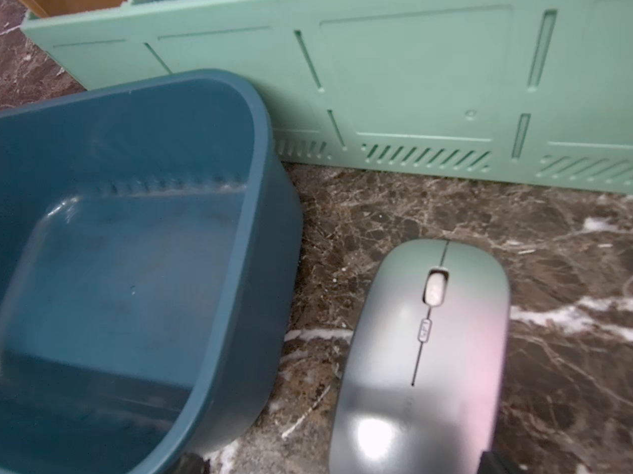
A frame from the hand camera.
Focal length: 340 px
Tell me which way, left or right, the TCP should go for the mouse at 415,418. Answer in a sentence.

In the photo, the mouse at 415,418 is found to the right of the gripper.

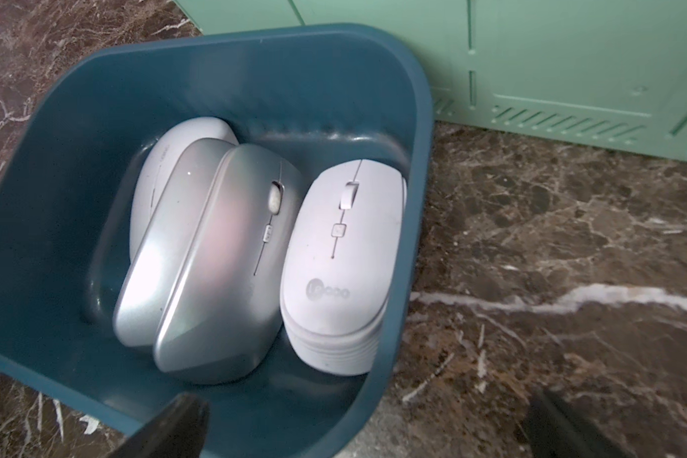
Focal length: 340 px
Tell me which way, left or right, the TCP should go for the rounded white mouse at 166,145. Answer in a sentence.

In the photo, the rounded white mouse at 166,145 is found to the left of the gripper.

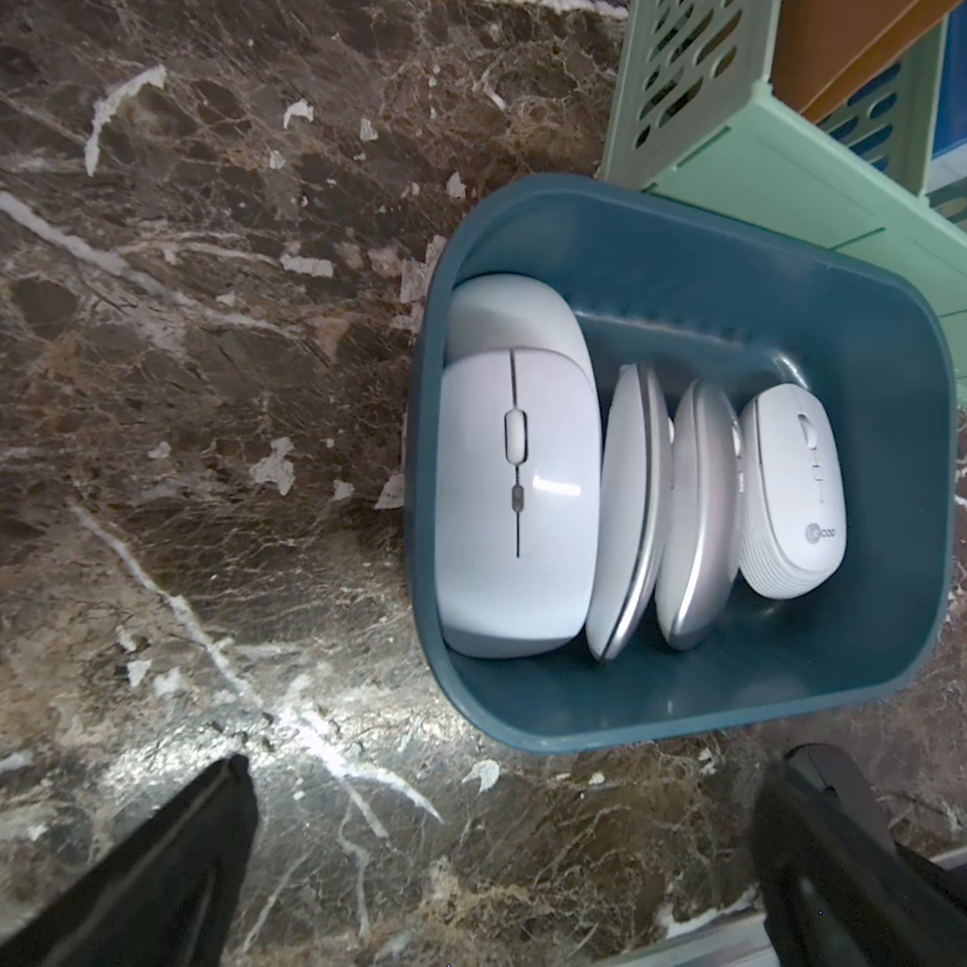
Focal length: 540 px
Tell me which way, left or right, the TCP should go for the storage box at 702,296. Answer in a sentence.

In the photo, the storage box at 702,296 is found to the right of the gripper.

